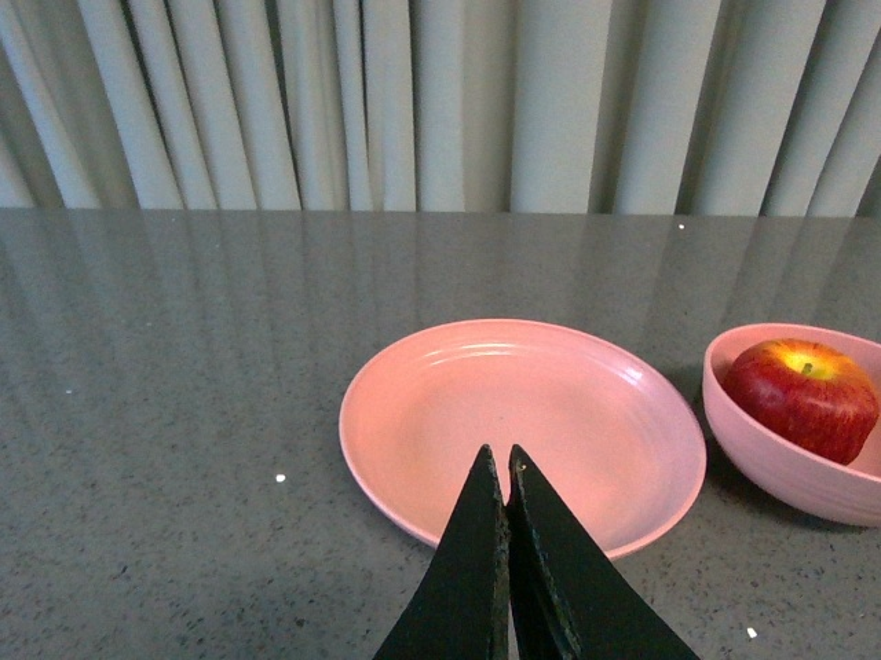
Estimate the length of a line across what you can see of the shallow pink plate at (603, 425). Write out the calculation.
Real size ≈ 19.0 cm
Edges: (341, 423), (703, 448)
Apparent size = √((703 − 341)² + (448 − 423)²) = 363 px
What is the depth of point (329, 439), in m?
0.325
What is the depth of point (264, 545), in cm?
25.9
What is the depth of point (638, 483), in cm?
28.9
